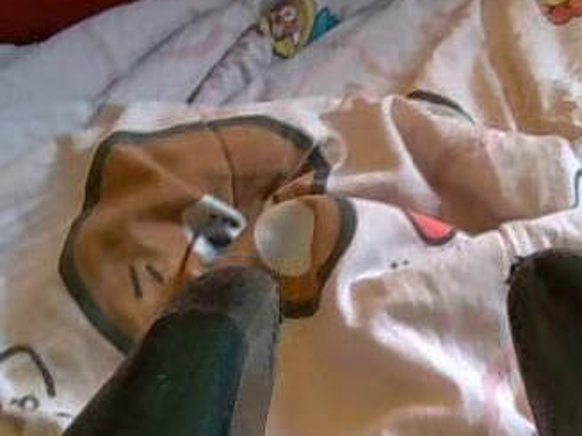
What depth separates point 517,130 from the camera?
535mm

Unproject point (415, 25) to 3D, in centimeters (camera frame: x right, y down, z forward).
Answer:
(11.2, -17.2, 65.0)

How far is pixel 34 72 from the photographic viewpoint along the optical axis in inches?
20.56

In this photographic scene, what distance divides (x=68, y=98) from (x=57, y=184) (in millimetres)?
101

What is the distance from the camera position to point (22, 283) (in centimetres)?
41.1

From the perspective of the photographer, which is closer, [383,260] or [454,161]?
[383,260]

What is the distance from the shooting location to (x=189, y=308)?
7.8cm

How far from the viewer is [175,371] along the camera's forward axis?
6.7cm

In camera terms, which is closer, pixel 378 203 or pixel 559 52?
pixel 378 203

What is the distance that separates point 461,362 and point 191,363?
31.3 cm

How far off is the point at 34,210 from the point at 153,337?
37.5 cm

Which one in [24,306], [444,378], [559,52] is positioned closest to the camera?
[444,378]

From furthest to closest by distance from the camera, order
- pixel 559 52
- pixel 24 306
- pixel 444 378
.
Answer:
pixel 559 52, pixel 24 306, pixel 444 378

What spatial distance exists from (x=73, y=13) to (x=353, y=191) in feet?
0.987

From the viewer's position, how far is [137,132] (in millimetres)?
442

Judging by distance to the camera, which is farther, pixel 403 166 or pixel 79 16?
pixel 79 16

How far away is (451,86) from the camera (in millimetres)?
578

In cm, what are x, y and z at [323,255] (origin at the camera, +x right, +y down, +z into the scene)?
(1.8, 2.2, 39.9)

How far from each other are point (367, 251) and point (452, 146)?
4.36 inches

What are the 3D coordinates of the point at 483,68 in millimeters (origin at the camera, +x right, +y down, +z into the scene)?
(162, -126, 600)

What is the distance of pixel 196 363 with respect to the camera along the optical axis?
0.068m

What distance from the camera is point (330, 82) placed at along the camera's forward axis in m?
0.592

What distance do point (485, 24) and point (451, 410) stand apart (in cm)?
41.9
